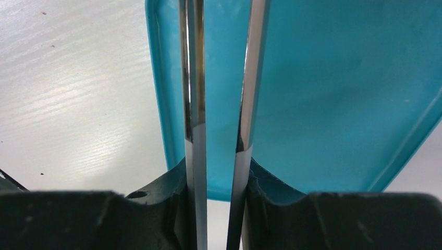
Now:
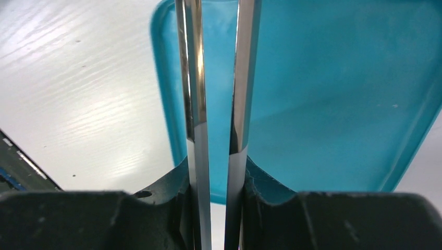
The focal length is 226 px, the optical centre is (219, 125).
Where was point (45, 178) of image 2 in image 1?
[3, 177]
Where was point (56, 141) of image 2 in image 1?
[15, 136]
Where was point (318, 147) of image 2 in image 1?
[320, 143]
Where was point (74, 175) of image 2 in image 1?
[41, 174]
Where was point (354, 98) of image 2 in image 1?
[365, 93]
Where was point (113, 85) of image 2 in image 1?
[88, 71]
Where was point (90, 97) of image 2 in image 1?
[58, 84]
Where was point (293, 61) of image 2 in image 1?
[305, 50]
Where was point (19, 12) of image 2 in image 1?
out of view
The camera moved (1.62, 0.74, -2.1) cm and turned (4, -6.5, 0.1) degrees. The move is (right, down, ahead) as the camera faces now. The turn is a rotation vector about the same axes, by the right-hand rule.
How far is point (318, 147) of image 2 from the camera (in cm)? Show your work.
Match in image 1: (320, 143)
Lens distortion: small
Corrected for the turn = (320, 143) rotated by (-4, 6.5, -0.1) degrees = (354, 160)
Disparity in x = 354 - 318 = 36 px
Pixels from centre = 354 - 219 = 135 px
Depth = (focal length × move right - pixels from centre × move ahead) / disparity = (226 × 1.62 - 135 × (-2.1)) / 36 = (366.12 - (-283.5)) / 36 = 649.62 / 36 = 18.0 cm
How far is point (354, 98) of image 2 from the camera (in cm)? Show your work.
Match in image 1: (365, 93)
Lens distortion: small
Corrected for the turn = (365, 93) rotated by (-4, 6.5, -0.1) degrees = (403, 107)
Disparity in x = 403 - 354 = 49 px
Pixels from centre = 403 - 219 = 184 px
Depth = (focal length × move right - pixels from centre × move ahead) / disparity = (226 × 1.62 - 184 × (-2.1)) / 49 = (366.12 - (-386.4)) / 49 = 752.52 / 49 = 15.4 cm
